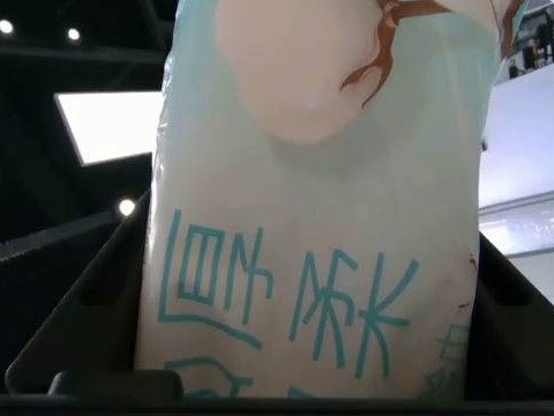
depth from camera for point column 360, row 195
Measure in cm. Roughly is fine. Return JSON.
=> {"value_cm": 8}
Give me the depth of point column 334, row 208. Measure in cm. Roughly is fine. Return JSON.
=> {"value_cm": 8}
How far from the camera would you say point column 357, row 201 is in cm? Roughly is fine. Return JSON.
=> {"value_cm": 8}
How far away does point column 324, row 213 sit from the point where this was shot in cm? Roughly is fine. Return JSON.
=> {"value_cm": 8}
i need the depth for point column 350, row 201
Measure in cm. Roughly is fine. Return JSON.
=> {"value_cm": 8}
